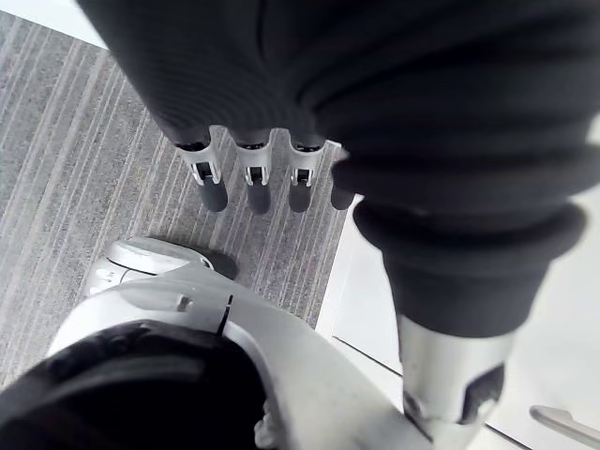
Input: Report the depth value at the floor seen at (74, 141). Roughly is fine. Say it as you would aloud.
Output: Fifty-two centimetres
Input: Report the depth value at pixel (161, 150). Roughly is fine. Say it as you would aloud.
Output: Fifty-six centimetres
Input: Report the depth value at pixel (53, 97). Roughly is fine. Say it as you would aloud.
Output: Fifty-two centimetres
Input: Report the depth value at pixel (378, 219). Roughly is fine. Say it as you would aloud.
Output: Seven centimetres
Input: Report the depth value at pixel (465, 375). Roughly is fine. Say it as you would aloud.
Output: Seven centimetres
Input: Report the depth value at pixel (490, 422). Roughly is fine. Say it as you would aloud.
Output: Twenty centimetres
